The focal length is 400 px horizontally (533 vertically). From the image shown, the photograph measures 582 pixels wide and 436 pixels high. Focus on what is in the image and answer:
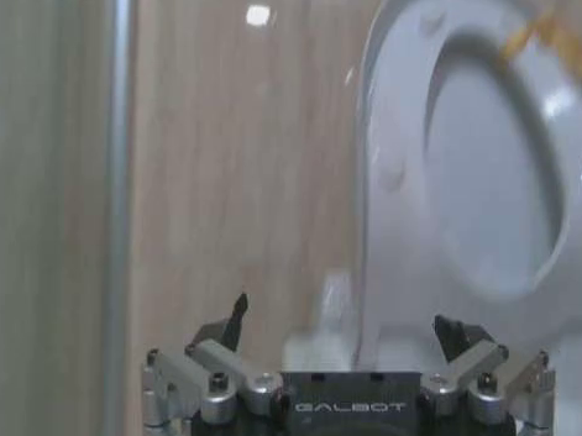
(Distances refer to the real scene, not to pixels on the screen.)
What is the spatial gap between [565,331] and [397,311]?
0.25 m

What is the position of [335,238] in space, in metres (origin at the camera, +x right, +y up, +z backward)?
(0.092, -0.033, -0.826)

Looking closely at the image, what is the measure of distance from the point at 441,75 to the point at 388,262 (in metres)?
0.26

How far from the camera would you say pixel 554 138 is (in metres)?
0.55

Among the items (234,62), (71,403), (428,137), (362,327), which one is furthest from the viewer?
(234,62)

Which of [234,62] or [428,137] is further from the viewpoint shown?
[234,62]

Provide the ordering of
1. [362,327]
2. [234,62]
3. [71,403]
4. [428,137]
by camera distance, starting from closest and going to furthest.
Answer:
[362,327] → [428,137] → [71,403] → [234,62]

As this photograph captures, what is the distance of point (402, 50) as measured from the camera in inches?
23.41

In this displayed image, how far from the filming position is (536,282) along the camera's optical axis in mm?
520

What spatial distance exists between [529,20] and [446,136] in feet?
0.66

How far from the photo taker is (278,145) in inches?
32.84

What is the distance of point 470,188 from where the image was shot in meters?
0.60

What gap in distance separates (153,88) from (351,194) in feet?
1.42

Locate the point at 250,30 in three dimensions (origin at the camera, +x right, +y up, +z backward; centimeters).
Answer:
(-8.7, 29.9, -85.4)

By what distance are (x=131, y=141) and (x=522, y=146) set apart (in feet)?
2.33

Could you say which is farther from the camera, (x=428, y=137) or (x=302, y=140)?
(x=302, y=140)

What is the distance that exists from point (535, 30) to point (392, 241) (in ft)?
1.20

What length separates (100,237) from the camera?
0.77m

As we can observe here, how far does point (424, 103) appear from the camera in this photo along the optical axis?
1.846 ft

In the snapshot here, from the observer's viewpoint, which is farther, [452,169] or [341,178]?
[341,178]

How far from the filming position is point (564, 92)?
0.57 meters

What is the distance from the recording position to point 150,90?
0.82 m

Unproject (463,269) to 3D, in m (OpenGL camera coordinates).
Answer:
(0.231, -0.053, -0.520)
